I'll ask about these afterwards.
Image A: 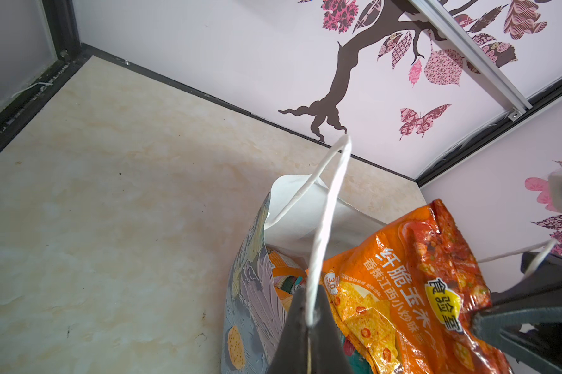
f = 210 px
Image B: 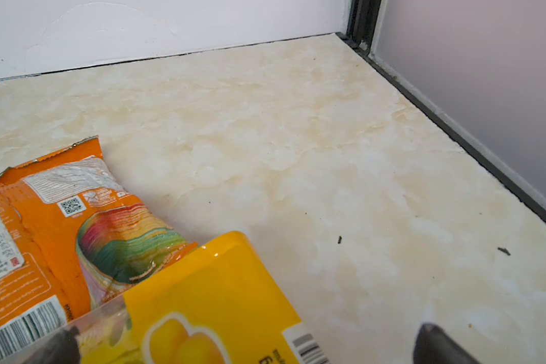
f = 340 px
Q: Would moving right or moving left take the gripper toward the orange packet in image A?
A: right
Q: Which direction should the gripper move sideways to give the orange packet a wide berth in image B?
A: right
